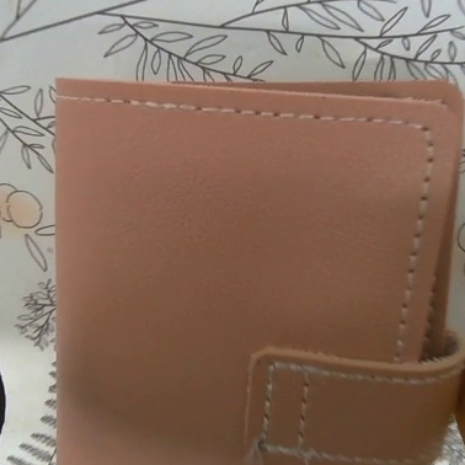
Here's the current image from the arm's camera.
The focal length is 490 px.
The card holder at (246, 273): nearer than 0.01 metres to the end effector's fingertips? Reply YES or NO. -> NO
